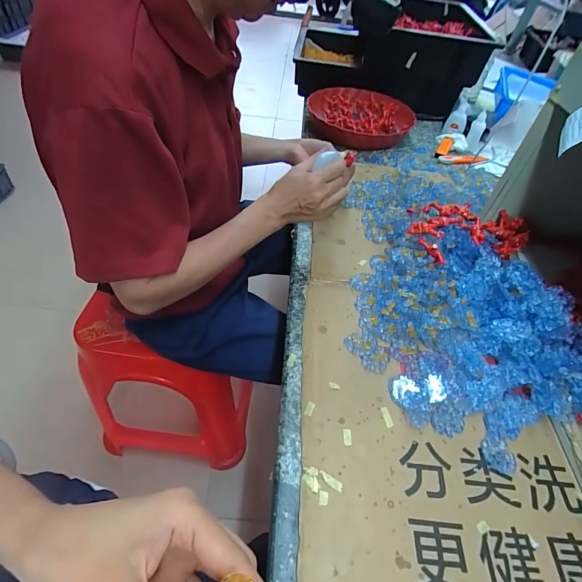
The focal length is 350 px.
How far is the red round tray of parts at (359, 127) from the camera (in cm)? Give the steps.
Opposite edges: (307, 107), (415, 121)
Real size ~ 25.1 cm
Size in pixels = sqrt((415 - 307)**2 + (121 - 107)**2) = 109 px
Depth = focal length * real size / size in pixels = 350 * 25.1 / 109 = 80.6 cm
